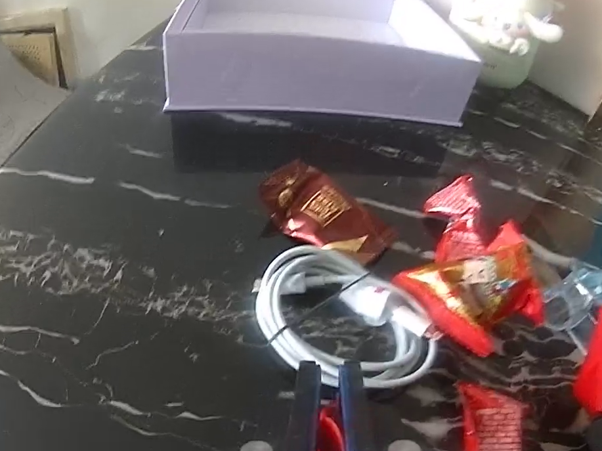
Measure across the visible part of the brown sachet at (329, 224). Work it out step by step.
Real size ~ 6.9 cm
Edge pixels: (269, 174), (374, 262)
Size in pixels = sqrt((374 - 269)**2 + (262 - 174)**2) = 137 px
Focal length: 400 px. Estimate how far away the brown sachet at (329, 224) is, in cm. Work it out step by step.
Distance from the camera = focal length * real size / size in pixels = 400 * 6.9 / 137 = 20.1 cm
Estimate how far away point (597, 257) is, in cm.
23.4
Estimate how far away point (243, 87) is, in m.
0.251
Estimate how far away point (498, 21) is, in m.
0.284
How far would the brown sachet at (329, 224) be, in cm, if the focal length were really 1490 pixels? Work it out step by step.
Distance from the camera = focal length * real size / size in pixels = 1490 * 6.9 / 137 = 75.0 cm
